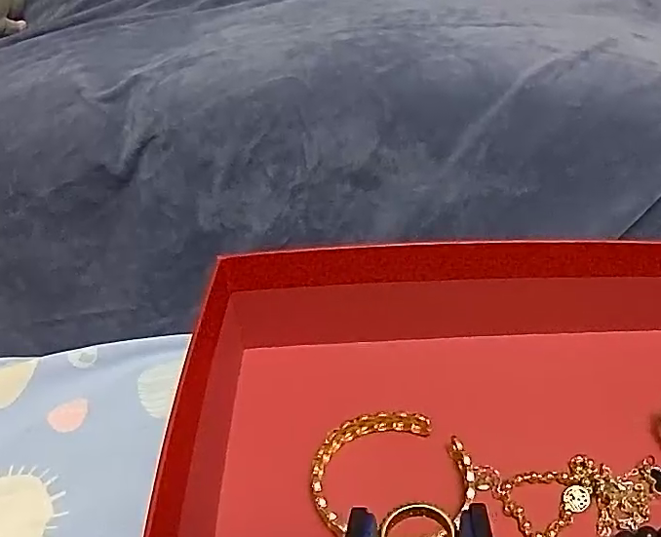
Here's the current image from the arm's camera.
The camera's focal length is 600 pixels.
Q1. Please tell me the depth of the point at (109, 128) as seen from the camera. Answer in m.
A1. Roughly 0.652 m from the viewpoint.

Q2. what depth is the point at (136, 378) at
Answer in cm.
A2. 25.6 cm or so.

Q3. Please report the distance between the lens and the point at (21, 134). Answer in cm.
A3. About 65.7 cm.

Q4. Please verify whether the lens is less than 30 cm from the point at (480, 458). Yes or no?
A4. Yes.

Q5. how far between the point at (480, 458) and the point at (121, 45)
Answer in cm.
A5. Somewhere around 75.4 cm.

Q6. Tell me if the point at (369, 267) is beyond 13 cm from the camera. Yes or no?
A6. Yes.

